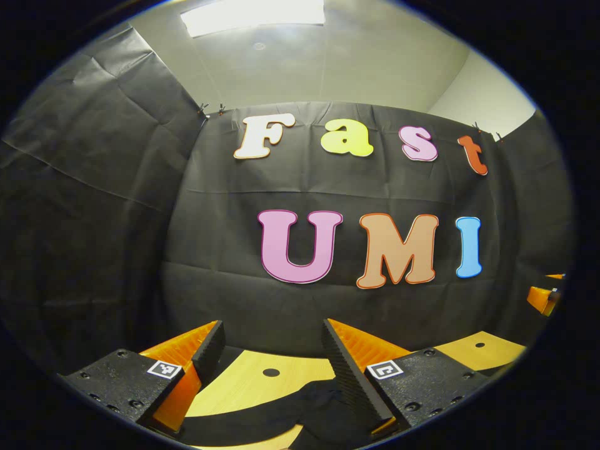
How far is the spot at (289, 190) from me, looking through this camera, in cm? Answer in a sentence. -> The range from the camera to the spot at (289, 190) is 75 cm.
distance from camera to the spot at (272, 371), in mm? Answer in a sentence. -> Seen from the camera, the spot at (272, 371) lies at a depth of 460 mm.
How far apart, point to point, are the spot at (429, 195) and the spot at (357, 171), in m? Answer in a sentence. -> From the spot at (429, 195) to the spot at (357, 171) it is 0.32 m.
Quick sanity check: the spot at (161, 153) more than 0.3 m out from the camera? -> Yep.
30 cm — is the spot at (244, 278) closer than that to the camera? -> Nope.
